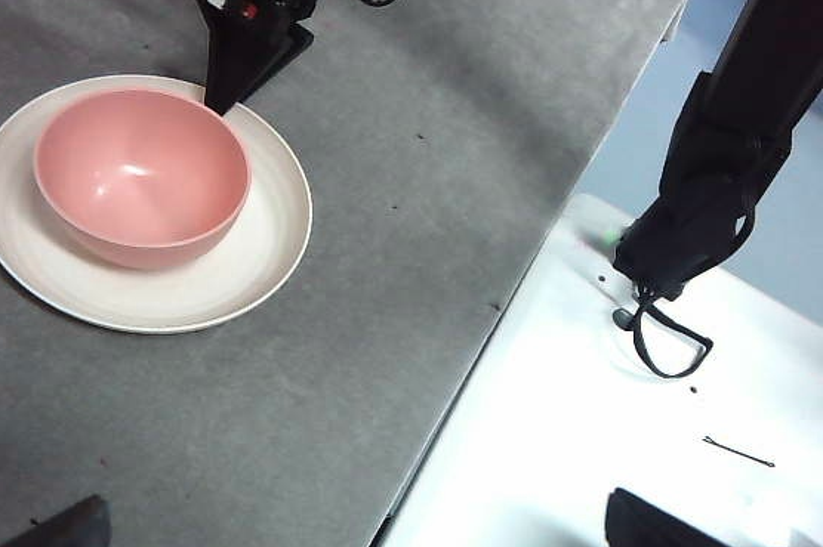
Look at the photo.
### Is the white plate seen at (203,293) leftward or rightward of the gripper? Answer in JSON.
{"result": "left"}

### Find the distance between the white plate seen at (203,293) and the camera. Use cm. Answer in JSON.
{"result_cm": 41.9}

